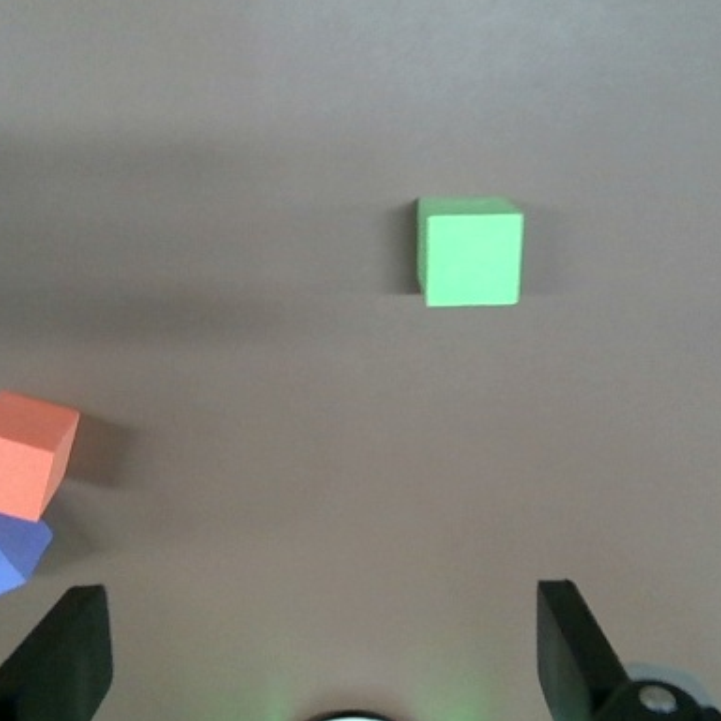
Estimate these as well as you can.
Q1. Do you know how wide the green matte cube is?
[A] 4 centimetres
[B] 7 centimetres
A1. [B]

